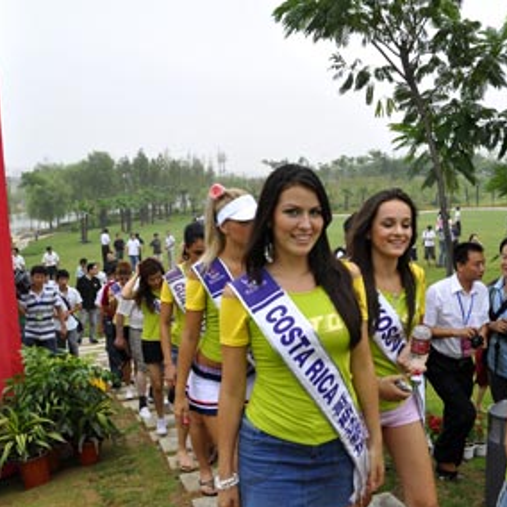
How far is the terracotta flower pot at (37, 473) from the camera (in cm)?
482.8
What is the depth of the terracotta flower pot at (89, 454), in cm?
522.7
